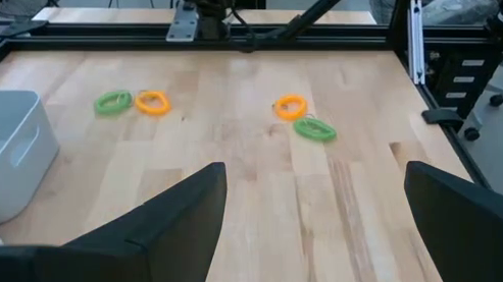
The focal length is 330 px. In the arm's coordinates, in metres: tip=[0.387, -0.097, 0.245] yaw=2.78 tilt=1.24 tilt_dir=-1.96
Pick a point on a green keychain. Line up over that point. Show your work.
Green keychain: pixel (310, 127)
Spot straight below the gripper: below the picture
Gap right in the picture ≈ 0.045 m
Gap up in the picture ≈ 0.285 m
Picture right, in the arm's axes = (cos(yaw), sin(yaw)) = (cos(2.78), sin(2.78)) = (-0.935, 0.354)
Picture up, in the arm's axes = (-sin(yaw), cos(yaw)) = (-0.354, -0.935)
Move = gap right × picture right + gap up × picture up = 0.045 × (-0.935, 0.354) + 0.285 × (-0.354, -0.935) = (-0.143, -0.251) m
New position = tip + move = (0.387, -0.097) + (-0.143, -0.251) = (0.244, -0.348) m
Distance to move = √((-0.143)² + (-0.251)²) = 0.289 m
Already lined up (within 0.02 m)? 0.289 ≥ 0.02, so no
